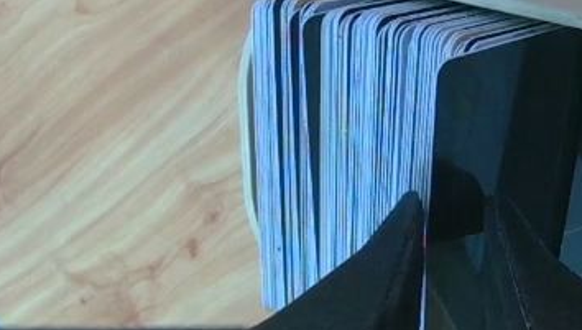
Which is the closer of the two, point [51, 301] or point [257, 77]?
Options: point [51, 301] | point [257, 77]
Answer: point [257, 77]
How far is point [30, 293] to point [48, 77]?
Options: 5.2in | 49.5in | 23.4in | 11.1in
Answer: 5.2in
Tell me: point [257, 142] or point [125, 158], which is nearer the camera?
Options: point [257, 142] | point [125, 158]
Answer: point [257, 142]
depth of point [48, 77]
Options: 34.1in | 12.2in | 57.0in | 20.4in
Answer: 12.2in
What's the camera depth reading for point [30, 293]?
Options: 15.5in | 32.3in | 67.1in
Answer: 15.5in
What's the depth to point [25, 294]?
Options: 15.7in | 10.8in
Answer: 15.7in
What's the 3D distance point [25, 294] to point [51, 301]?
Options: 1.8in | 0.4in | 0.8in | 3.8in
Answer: 0.8in
